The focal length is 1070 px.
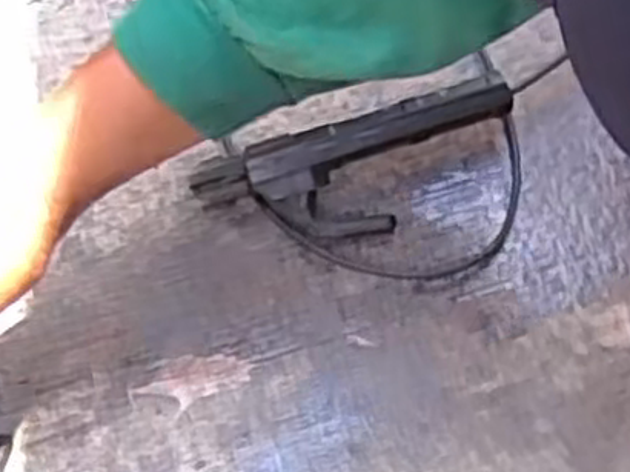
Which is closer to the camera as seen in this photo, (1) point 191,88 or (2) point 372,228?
(1) point 191,88

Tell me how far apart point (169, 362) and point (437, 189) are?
18.5 centimetres

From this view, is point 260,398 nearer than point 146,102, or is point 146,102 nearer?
point 146,102

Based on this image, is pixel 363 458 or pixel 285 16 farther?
pixel 363 458

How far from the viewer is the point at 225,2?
401mm

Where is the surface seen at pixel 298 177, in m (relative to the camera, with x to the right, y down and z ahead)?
(-0.009, -0.033, 0.604)

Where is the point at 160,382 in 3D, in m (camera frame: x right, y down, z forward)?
(-0.085, 0.081, 0.595)

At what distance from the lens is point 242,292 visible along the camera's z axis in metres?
0.618

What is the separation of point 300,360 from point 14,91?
0.255m

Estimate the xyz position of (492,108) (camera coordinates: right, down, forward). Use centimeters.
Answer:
(10.2, -7.3, 60.8)

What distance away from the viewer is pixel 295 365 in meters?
0.595

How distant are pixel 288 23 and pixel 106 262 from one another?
0.263 meters

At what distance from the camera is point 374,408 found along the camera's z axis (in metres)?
0.583

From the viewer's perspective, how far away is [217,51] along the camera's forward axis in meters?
0.413

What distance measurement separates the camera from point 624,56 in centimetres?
28.0

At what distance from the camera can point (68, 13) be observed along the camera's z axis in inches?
27.50

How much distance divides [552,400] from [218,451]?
0.604 feet

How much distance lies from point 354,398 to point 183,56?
0.242 meters

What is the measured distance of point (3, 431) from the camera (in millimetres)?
584

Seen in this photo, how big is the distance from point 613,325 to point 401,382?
125 millimetres

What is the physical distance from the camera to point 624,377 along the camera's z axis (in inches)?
22.97
